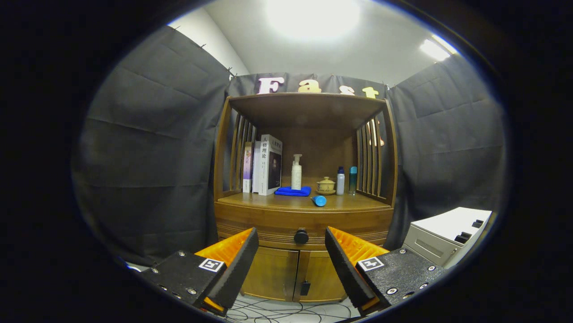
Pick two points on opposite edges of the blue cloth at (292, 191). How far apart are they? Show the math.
Real span ≈ 14.1 cm
Opposite edges: (275, 191), (310, 191)
Span in the image = 310 - 275 = 35 px
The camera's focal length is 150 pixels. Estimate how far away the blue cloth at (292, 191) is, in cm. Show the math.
Distance = focal length × real span / span in the image = 150 × 14.1 / 35 = 60.4 cm
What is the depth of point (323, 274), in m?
0.341
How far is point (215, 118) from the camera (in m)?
1.068
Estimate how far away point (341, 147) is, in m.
0.722
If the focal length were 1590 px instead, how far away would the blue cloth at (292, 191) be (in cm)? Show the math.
Distance = focal length × real span / span in the image = 1590 × 14.1 / 35 = 640.5 cm
